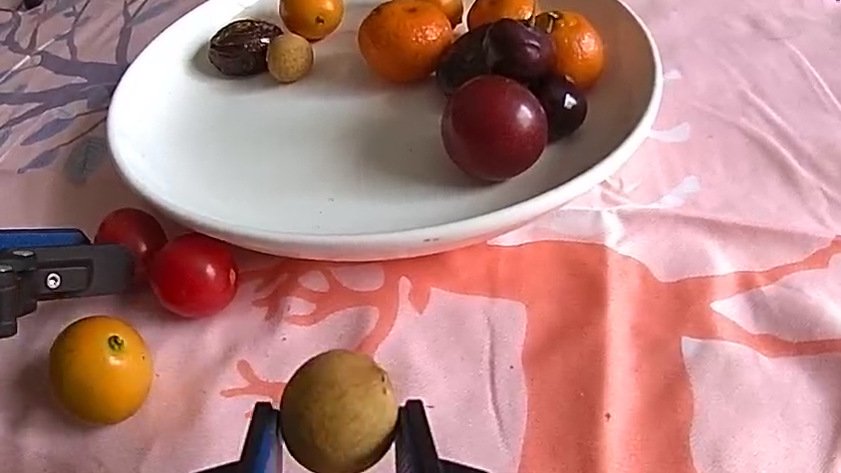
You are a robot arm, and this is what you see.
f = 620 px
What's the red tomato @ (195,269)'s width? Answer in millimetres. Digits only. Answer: 31
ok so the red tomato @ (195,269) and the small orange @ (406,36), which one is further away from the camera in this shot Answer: small orange
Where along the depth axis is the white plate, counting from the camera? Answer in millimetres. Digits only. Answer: 256
